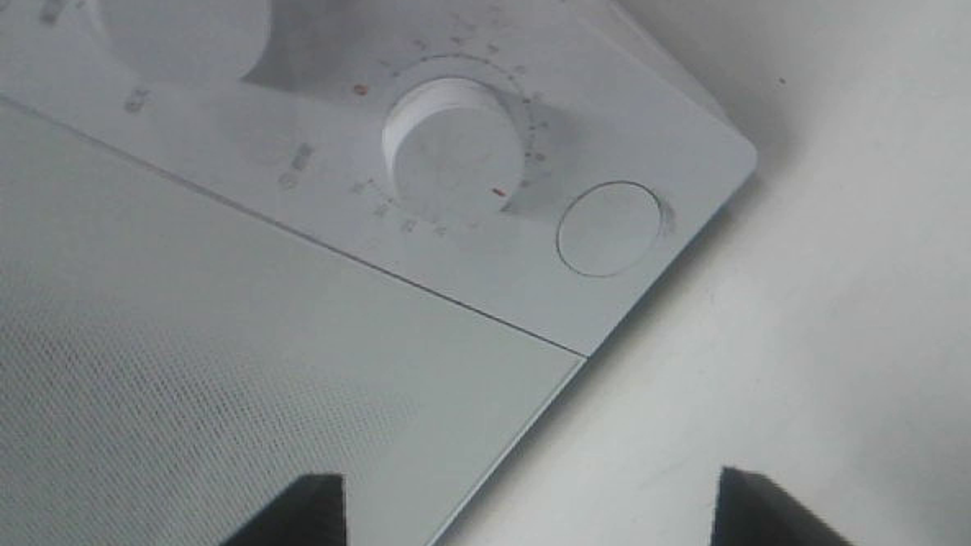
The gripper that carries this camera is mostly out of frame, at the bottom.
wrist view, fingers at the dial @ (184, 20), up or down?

Up

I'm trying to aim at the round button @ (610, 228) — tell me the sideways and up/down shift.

Right 3.1 cm, then up 0.6 cm

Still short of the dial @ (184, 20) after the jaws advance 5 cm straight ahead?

Yes

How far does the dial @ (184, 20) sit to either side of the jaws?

Left 7.4 cm

